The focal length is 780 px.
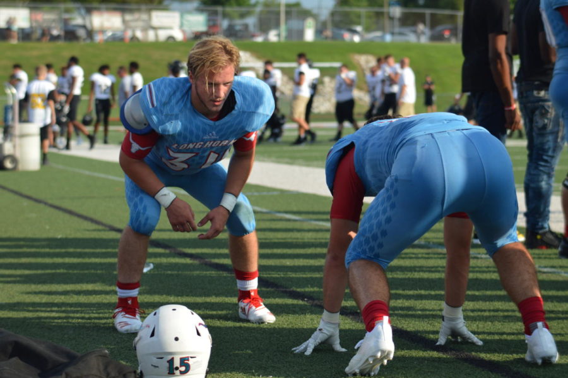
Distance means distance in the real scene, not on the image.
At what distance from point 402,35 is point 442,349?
5314cm

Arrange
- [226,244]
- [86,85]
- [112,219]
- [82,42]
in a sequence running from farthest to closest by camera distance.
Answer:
1. [82,42]
2. [86,85]
3. [112,219]
4. [226,244]

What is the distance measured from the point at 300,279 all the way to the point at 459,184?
2535 mm

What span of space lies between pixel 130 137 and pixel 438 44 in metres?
49.8

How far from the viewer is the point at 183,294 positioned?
508 centimetres

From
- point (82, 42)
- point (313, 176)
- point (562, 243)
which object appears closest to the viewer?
point (562, 243)

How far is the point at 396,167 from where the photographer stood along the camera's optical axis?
3.20 meters

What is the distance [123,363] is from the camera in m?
3.64

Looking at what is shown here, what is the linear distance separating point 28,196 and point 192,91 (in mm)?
6832

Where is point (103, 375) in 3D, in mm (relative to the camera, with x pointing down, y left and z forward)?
(756, 731, 3166)

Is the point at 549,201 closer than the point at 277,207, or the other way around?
the point at 549,201

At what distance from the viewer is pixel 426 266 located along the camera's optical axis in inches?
233

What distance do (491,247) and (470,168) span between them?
0.55 metres

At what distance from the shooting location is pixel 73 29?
4722cm

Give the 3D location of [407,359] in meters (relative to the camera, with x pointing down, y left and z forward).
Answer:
(0.82, -0.59, 3.74)

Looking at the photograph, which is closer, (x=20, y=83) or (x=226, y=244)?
(x=226, y=244)

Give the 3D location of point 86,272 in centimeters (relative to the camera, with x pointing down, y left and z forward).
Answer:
(62, 147, 581)

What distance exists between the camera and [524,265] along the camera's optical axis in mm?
3529

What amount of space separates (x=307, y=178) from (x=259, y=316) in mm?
7440

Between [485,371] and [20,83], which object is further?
[20,83]

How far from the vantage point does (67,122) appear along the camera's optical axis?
18.8 m

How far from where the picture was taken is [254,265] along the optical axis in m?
4.66

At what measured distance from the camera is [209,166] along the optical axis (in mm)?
4562
